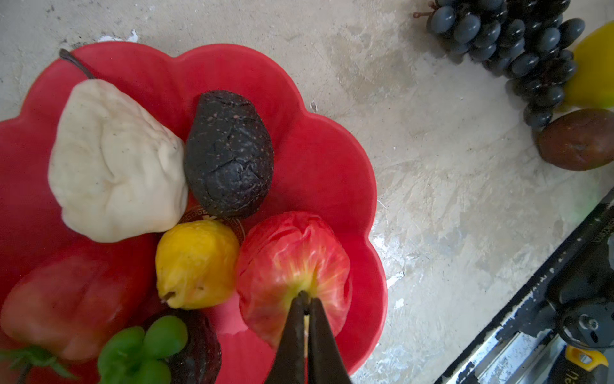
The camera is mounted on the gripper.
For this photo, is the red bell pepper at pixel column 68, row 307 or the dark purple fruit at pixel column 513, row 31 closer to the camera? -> the red bell pepper
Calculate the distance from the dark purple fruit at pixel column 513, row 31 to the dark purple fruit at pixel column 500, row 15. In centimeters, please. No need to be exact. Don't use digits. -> two centimetres
